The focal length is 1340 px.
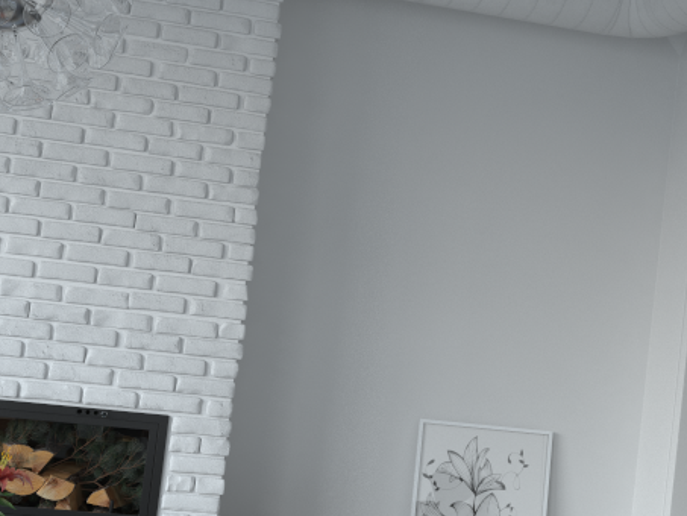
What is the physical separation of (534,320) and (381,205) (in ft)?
2.95

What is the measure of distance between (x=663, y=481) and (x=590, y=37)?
6.87ft

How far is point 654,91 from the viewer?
6.35 metres

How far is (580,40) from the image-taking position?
20.6 feet

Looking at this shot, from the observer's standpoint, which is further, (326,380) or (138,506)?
(326,380)

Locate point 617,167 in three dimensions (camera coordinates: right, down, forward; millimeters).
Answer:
(1301, -428, 6310)

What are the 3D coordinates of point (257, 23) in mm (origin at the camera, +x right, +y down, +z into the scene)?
(-345, -940, 5416)

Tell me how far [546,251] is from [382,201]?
81 cm

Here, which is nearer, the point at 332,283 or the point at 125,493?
the point at 125,493

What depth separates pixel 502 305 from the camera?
244 inches

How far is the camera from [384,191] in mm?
6107

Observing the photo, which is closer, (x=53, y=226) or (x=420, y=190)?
(x=53, y=226)

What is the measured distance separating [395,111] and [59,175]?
1.62m

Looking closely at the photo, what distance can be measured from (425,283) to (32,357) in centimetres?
182

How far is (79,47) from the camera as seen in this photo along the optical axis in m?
2.89

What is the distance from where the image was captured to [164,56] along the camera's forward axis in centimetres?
535

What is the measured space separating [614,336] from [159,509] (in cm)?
230

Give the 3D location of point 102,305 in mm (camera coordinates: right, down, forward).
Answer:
(-934, 185, 5290)

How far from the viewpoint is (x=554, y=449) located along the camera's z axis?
623 cm

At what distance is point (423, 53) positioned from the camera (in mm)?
6152

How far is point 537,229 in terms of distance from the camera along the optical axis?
6.23 meters
